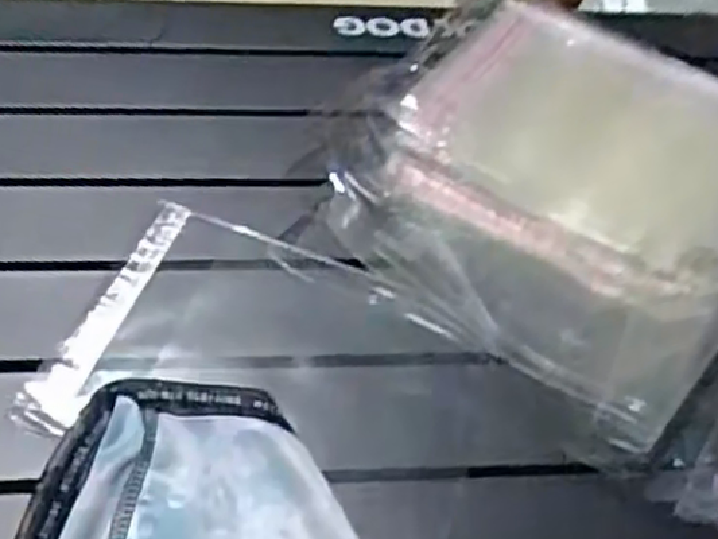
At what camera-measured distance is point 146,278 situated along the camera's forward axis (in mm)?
441

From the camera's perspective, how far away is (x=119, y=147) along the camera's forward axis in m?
0.511

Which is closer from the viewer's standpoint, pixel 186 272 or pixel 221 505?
pixel 221 505

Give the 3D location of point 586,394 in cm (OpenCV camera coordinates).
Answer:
(9.6, 5.4, 43.4)

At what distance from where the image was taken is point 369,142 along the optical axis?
52.7 cm

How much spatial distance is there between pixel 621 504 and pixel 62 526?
223mm

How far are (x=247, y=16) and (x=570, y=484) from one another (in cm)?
34.6

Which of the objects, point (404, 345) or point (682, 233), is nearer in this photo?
point (404, 345)

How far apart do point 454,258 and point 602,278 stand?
0.233 feet

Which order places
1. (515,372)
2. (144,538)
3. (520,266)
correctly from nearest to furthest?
(144,538) < (515,372) < (520,266)

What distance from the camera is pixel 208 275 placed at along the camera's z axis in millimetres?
451

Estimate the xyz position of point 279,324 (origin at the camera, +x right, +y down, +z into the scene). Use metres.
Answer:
(-0.037, 0.025, 0.437)

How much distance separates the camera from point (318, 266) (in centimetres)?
47.0

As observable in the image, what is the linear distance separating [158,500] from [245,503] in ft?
0.108

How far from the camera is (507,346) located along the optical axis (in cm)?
45.1

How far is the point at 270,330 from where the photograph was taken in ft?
1.421

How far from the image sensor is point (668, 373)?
44.2 cm

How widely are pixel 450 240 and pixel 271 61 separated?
17.1 cm

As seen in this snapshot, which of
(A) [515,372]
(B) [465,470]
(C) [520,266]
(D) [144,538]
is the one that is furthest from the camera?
(C) [520,266]

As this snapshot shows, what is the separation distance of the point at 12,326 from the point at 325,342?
0.140 meters

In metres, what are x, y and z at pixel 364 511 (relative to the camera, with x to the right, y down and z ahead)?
(0.001, 0.096, 0.385)

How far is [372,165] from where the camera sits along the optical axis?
0.511 metres

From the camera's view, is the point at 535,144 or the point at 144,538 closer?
the point at 144,538
